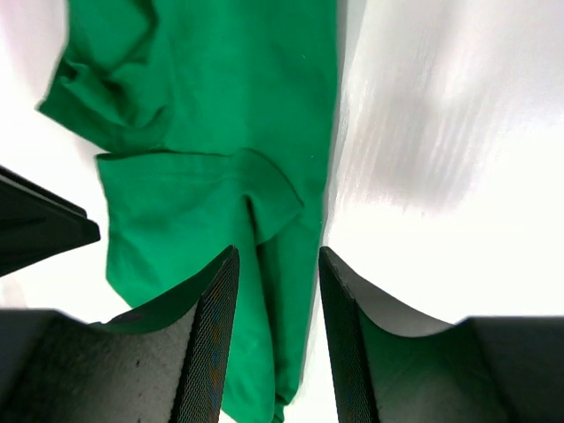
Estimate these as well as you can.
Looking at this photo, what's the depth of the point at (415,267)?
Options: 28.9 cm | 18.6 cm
18.6 cm
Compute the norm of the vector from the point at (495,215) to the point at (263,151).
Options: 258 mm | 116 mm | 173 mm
116 mm
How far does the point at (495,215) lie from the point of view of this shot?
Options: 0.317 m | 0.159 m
0.159 m
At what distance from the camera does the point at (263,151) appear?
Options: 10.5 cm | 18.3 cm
18.3 cm
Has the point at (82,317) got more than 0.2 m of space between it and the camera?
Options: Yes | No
Yes
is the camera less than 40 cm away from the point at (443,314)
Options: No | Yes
Yes
